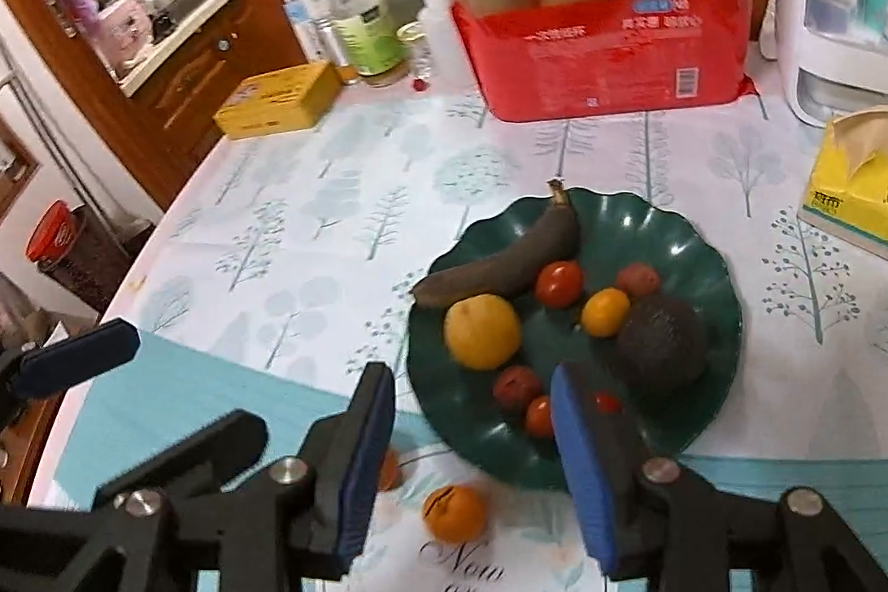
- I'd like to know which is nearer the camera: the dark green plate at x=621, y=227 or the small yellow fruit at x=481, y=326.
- I'd say the small yellow fruit.
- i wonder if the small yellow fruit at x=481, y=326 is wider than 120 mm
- No.
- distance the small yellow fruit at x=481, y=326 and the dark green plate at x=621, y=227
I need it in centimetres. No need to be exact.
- About 15 cm.
